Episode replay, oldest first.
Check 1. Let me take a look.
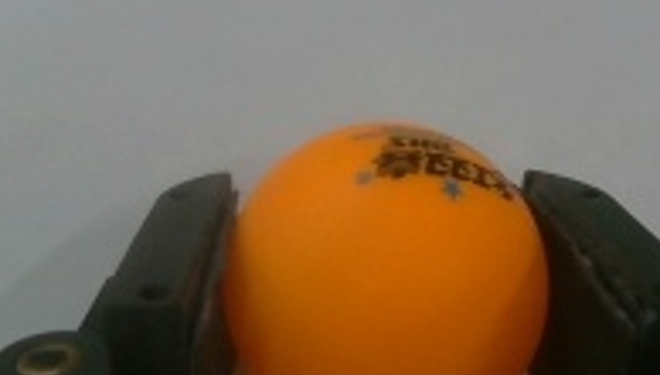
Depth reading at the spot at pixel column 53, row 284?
~11.1 centimeters
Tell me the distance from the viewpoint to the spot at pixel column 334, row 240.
~6.8 centimeters
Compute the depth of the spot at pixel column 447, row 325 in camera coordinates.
~6.8 centimeters
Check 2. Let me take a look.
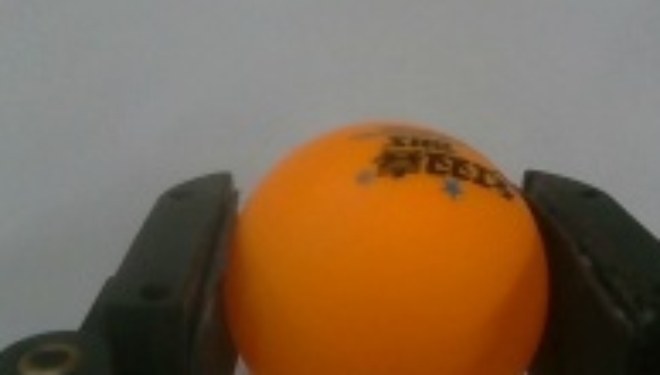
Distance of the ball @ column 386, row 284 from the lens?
~6.7 centimeters
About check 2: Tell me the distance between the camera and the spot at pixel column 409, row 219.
~6.7 centimeters
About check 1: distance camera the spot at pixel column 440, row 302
~6.7 centimeters
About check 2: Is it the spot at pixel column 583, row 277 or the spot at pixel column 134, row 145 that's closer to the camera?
The spot at pixel column 583, row 277
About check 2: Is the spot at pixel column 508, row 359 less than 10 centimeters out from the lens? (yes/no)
Yes
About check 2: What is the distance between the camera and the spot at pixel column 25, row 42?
~15.4 centimeters
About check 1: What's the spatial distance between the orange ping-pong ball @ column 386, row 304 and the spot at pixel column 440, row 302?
~0.5 centimeters
